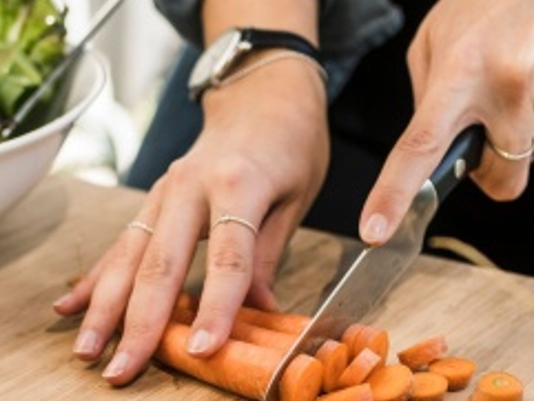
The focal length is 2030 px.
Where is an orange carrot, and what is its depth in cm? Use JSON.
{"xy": [242, 368], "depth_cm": 82.0}
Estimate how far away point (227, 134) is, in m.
0.920
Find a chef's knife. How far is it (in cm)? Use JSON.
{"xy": [384, 258], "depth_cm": 87.3}
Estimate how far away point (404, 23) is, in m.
1.080
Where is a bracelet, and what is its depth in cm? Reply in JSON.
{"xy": [271, 60], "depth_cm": 96.2}
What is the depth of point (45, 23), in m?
0.995
